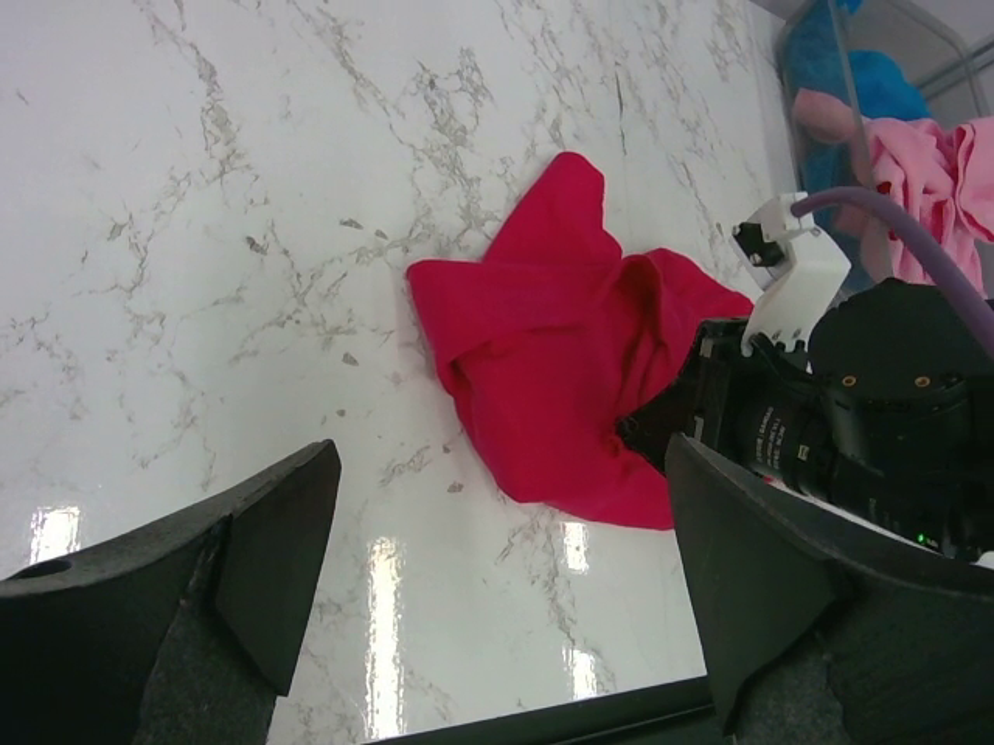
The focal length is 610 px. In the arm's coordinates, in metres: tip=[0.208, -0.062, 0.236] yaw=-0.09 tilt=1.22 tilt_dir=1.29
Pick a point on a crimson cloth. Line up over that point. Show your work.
Crimson cloth: at (553, 334)
Where the gripper would land: (313, 512)
Gap right in the picture ≈ 0.139 m
Gap up in the picture ≈ 0.119 m
Picture right, in the arm's axes = (cos(yaw), sin(yaw)) = (cos(-0.09), sin(-0.09)) = (0.996, -0.090)
Picture up, in the arm's axes = (-sin(yaw), cos(yaw)) = (0.090, 0.996)
Move = gap right × picture right + gap up × picture up = 0.139 × (0.996, -0.090) + 0.119 × (0.090, 0.996) = (0.149, 0.106) m
New position = tip + move = (0.208, -0.062) + (0.149, 0.106) = (0.357, 0.044) m
Length of the move = √(0.149² + 0.106²) = 0.183 m
Lined up already (within 0.02 m)? 0.183 ≥ 0.02, so no
